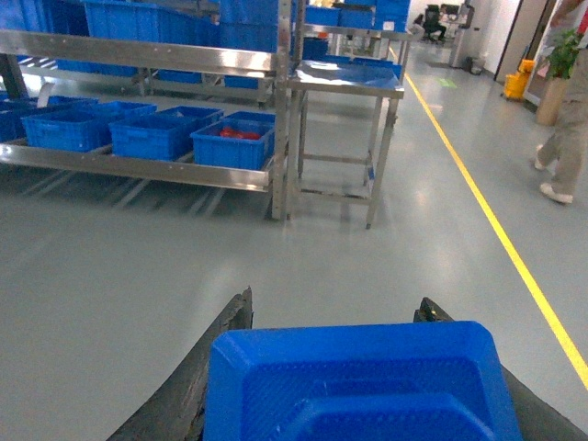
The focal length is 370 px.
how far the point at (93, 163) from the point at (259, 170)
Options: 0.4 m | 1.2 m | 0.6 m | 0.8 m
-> 0.8 m
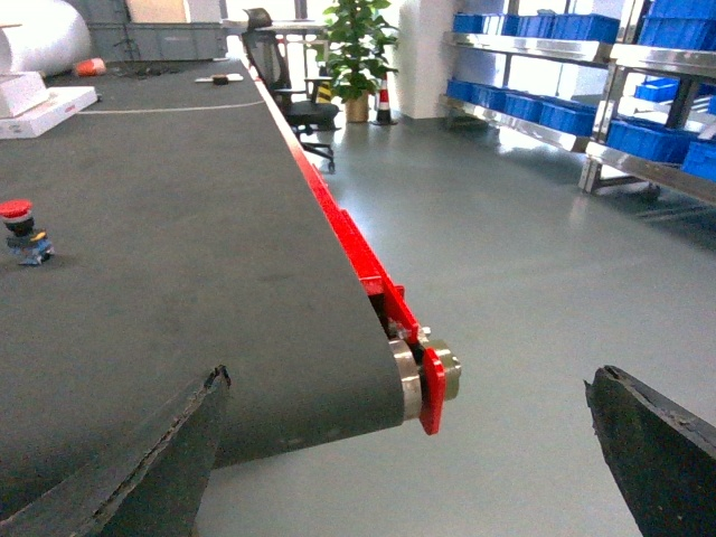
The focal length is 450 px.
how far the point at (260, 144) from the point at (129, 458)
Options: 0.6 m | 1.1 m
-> 1.1 m
